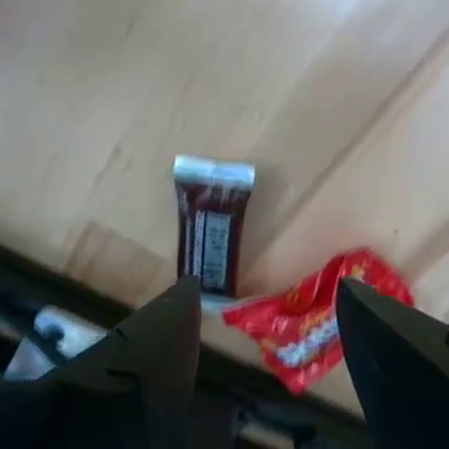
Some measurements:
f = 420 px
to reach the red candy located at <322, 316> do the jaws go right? Yep
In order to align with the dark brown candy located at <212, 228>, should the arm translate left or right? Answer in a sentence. The side of the gripper that the dark brown candy located at <212, 228> is on is the left.
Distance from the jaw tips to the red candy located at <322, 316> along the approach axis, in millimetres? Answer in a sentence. The forward distance from the fingertips along the gripper's pointing direction to the red candy located at <322, 316> is 59 millimetres.
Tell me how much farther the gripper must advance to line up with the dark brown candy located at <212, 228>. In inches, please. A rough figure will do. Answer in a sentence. In the pointing direction, the distance still to close between the jaws and the dark brown candy located at <212, 228> is 2 inches.
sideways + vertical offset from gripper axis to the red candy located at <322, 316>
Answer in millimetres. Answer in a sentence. The in-plane displacement from the gripper axis to the red candy located at <322, 316> amounts to 29 millimetres to the right and 45 millimetres down.
